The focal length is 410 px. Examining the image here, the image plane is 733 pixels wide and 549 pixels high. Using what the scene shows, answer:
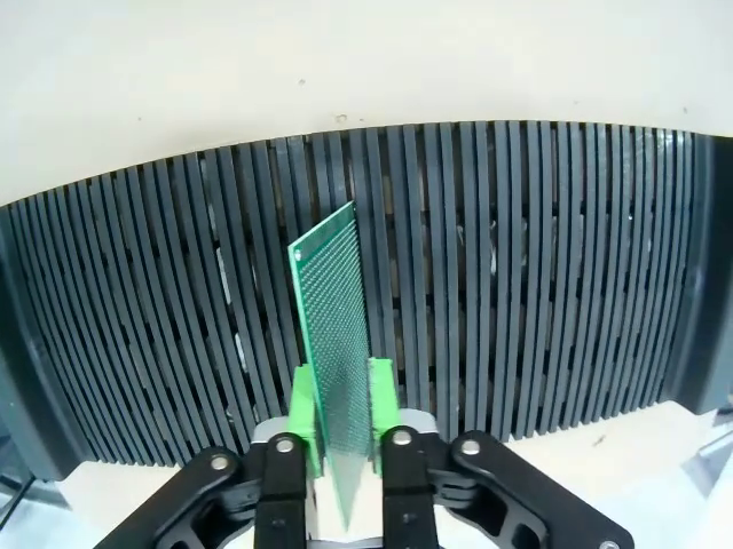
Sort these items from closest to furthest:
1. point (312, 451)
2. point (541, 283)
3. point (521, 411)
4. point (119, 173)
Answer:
point (312, 451) < point (119, 173) < point (541, 283) < point (521, 411)

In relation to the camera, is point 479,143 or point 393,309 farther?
point 393,309

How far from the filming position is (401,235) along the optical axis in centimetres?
18.6

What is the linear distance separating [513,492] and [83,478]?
0.339m

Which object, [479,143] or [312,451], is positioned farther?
[479,143]

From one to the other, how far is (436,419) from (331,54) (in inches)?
7.84

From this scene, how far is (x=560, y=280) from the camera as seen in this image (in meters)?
0.196

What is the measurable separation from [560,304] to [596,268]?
2.8 centimetres

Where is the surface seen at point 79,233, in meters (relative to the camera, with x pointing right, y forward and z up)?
(-0.148, 0.175, 0.026)

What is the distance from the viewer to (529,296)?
0.198 meters

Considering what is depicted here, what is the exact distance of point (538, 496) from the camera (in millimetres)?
80

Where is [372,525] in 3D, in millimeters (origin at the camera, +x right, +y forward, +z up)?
(3, 275, -181)

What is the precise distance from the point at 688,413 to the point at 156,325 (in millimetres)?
403

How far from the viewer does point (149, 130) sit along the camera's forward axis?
181 millimetres

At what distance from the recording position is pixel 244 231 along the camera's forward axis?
0.184 m

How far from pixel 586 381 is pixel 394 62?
206 mm

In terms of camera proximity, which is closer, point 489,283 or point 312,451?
point 312,451

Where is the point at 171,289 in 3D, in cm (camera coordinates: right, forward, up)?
(-9.7, 18.8, -0.3)

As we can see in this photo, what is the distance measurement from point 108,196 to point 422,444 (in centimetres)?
17.7

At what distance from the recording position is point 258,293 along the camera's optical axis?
0.641 feet

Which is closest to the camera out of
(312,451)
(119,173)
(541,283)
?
(312,451)

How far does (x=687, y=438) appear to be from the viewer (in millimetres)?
281

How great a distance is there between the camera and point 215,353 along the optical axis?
20.1cm
